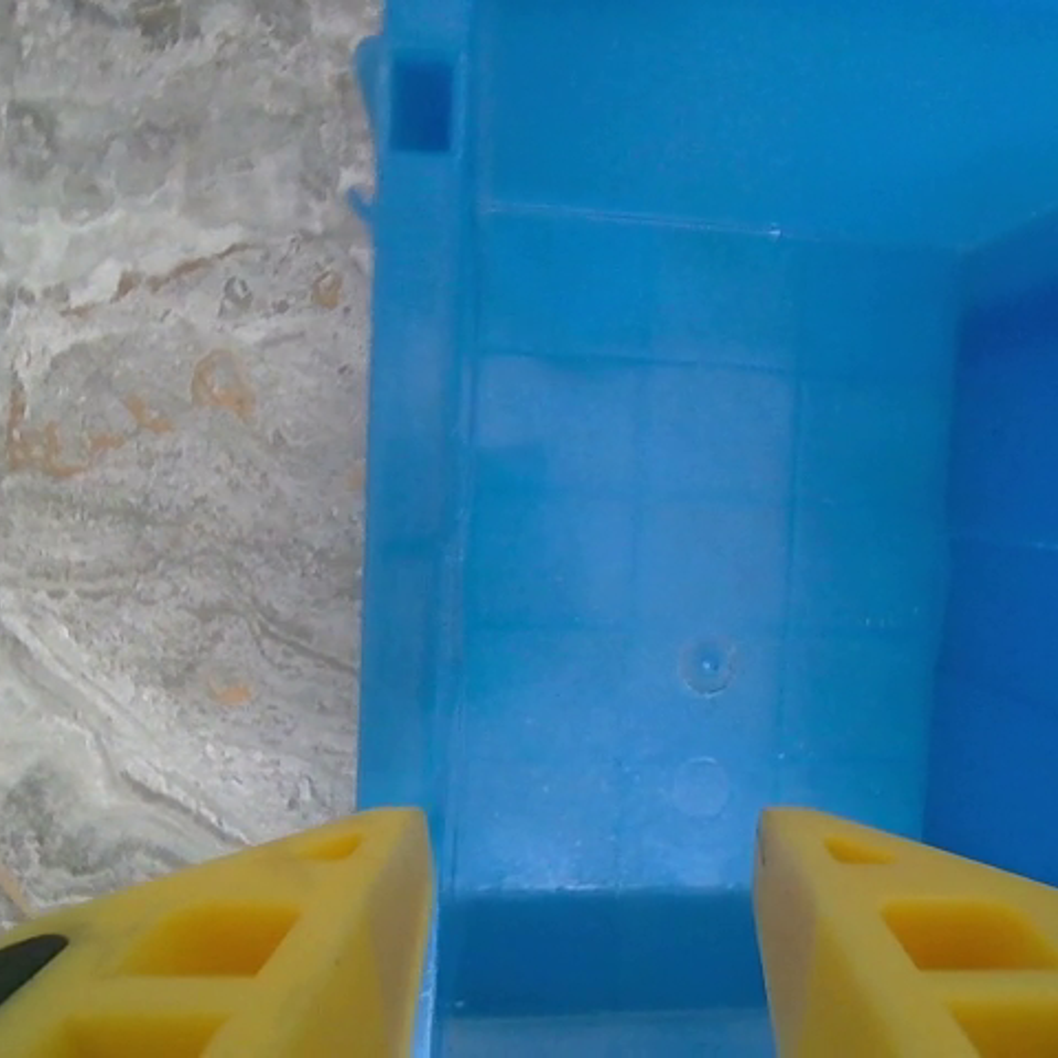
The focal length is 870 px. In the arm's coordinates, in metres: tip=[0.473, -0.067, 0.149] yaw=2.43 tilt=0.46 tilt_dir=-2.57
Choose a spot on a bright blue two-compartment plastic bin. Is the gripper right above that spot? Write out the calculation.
Bright blue two-compartment plastic bin: at (702, 552)
Going straight down, the gripper lands at: (522, 669)
Error right in the image ≈ 0.046 m
Error up in the image ≈ 0.029 m
Image right, in the arm's axes = (cos(yaw), sin(yaw)) = (cos(2.43), sin(2.43)) = (-0.757, 0.653)
Image up, in the arm's axes = (-sin(yaw), cos(yaw)) = (-0.653, -0.757)
Move = error right * image right + error up * image up = 0.046 * (-0.757, 0.653) + 0.029 * (-0.653, -0.757) = (-0.054, 0.008) m
Target = tip + move = (0.473, -0.067) + (-0.054, 0.008) = (0.419, -0.059) m
Length of the move = sqrt((-0.054)^2 + 0.008^2) = 0.055 m
Lined up (within 0.02 m)? 0.055 >= 0.02, so no
